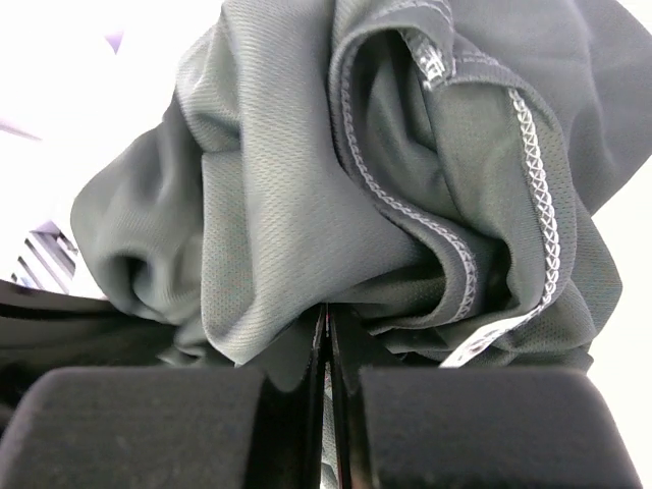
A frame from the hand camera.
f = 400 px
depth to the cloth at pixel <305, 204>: 11 centimetres
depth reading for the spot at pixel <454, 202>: 13 centimetres
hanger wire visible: No
